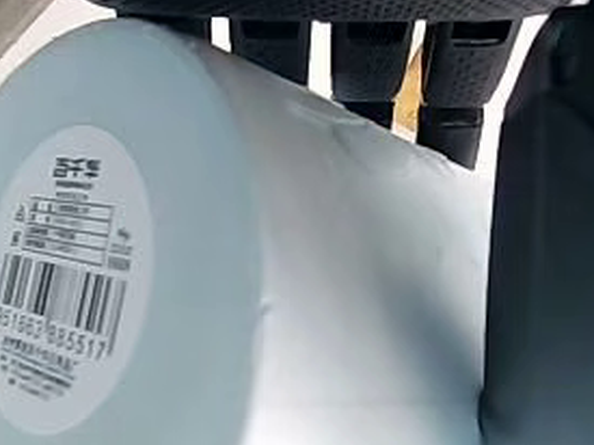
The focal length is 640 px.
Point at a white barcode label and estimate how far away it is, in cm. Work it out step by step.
Position in the image: (70, 253)
Endpoints: (55, 432), (78, 128)
Apparent size = sqrt((78 - 55)^2 + (432 - 128)^2) = 305 px
Physical size ≈ 3.3 cm
Depth = focal length * physical size / apparent size = 640 * 3.3 / 305 = 6.9 cm
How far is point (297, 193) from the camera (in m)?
0.060
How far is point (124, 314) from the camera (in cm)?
6.1
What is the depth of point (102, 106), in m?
0.072
